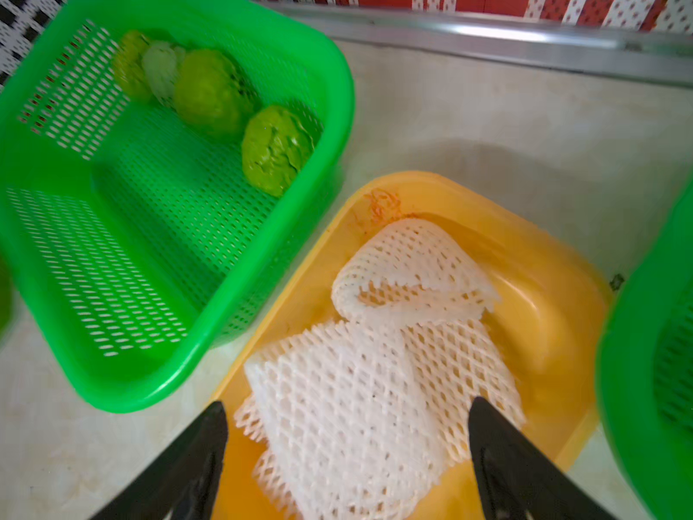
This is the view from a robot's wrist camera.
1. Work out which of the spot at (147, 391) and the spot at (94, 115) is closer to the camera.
spot at (147, 391)
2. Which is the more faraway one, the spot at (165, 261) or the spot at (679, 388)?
spot at (165, 261)
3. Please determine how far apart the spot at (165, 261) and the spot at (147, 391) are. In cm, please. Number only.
17.1
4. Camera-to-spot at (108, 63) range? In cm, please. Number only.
33.6
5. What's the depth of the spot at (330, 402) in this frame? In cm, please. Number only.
16.9
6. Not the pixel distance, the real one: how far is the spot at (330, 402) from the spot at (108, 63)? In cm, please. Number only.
43.4
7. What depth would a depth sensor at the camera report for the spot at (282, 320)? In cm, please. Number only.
20.1
